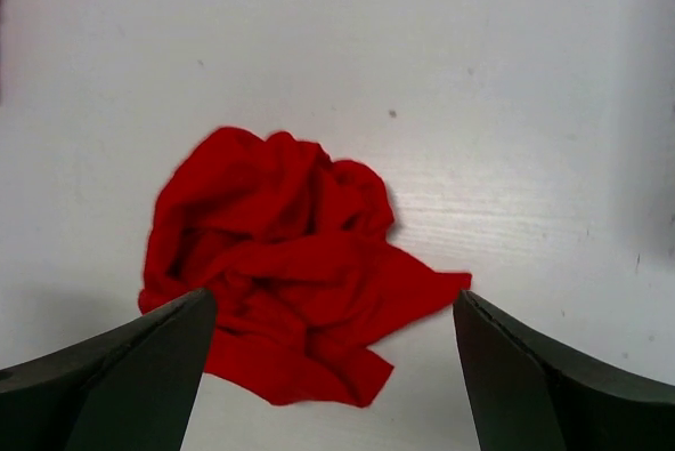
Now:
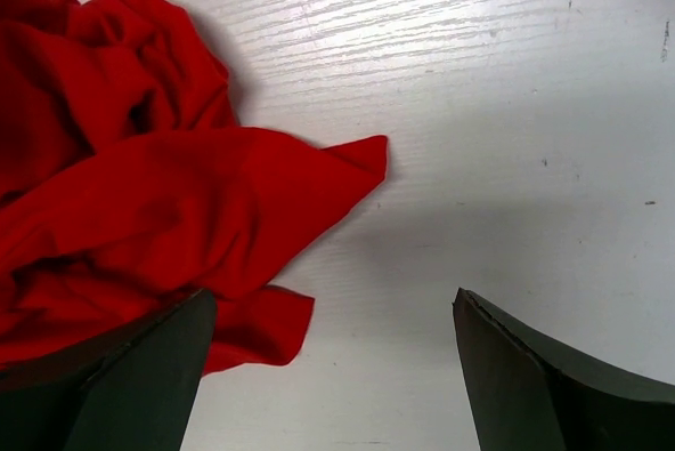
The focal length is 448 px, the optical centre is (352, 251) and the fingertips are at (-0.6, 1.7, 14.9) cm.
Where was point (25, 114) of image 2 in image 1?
[302, 205]
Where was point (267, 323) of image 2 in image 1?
[356, 375]
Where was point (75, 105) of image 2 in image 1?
[324, 207]
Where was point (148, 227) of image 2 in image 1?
[330, 280]
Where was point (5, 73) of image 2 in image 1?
[305, 185]
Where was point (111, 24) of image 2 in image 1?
[350, 175]
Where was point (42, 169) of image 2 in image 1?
[294, 233]
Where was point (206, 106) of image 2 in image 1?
[380, 228]
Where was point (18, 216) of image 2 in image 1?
[277, 251]
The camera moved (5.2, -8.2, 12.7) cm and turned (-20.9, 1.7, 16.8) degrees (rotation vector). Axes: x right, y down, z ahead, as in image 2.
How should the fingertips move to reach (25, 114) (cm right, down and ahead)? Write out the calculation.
Same point in image 1: (302, 205)
Lens distortion: small
Corrected for the turn = (302, 205) rotated by (20.9, -1.7, -16.8) degrees = (244, 49)
Parallax in x = 244 - 25 = 219 px
Pixels from centre = 244 - 352 = -108 px
Depth = (focal length * move right - pixels from centre * move ahead) / parallax = (448 * 5.2 - (-108) * 12.7) / 219 = (2329.6 - (-1371.6)) / 219 = 3701.2 / 219 = 16.9 cm
Right of the camera ≈ -12.5 cm
Down from the camera ≈ -5.2 cm
From the fingertips = (right, down, depth) - fingertips = (-12.5, -5.2, 16.9) - (-0.6, 1.7, 14.9) = (-11.9, -6.9, 2.0) cm
If I closed now, would that point be between the fingertips? no
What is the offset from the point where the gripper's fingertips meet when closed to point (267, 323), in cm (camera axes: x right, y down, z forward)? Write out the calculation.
Same point in image 1: (356, 375)
Lens distortion: small
Corrected for the turn = (356, 375) rotated by (20.9, -1.7, -16.8) degrees = (354, 206)
Parallax in y = 206 - 323 = -117 px
Pixels from centre = 206 - 251 = -45 px
Depth = (focal length * move down - pixels from centre * move ahead) / parallax = (448 * (-8.2) - (-45) * 12.7) / (-117) = (-3673.6 - (-571.5)) / (-117) = -3102.1 / (-117) = 26.5 cm
Right of the camera = (x - centre x) * depth / focal length = (267 - 352) * 26.5 / 448 = -5.0 cm
Down from the camera = (y - centre y) * depth / focal length = (323 - 251) * 26.5 / 448 = 4.3 cm
From the fingertips = (right, down, depth) - fingertips = (-5.0, 4.3, 26.5) - (-0.6, 1.7, 14.9) = (-4.4, 2.6, 11.6) cm
If I closed now, would that point be between the fingertips? no
